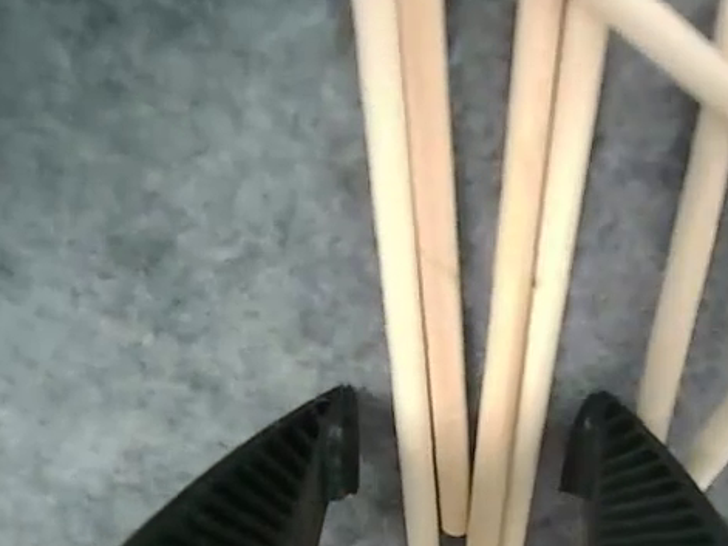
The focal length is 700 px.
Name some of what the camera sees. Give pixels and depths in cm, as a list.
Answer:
- loose chopsticks (425, 238): 10.5 cm

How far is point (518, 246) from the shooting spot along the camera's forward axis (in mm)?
105

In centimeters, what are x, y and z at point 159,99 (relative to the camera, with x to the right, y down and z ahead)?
(-2.9, -2.4, 10.3)

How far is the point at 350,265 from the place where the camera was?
0.11m

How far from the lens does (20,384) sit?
12.0cm

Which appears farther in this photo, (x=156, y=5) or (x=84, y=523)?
(x=84, y=523)

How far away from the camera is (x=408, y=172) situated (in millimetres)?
101

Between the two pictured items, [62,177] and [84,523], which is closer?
[62,177]

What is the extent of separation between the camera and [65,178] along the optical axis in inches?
4.21

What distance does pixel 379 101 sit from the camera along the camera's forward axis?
97 mm

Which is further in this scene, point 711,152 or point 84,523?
point 84,523

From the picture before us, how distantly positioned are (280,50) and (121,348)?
5.5 cm

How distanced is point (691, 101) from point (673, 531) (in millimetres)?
61

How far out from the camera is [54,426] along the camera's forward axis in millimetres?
123

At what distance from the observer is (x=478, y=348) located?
116 millimetres

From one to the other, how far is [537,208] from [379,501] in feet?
0.20

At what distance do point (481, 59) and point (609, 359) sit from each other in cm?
5.5

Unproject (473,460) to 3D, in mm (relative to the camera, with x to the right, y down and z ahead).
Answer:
(20, 34, 124)
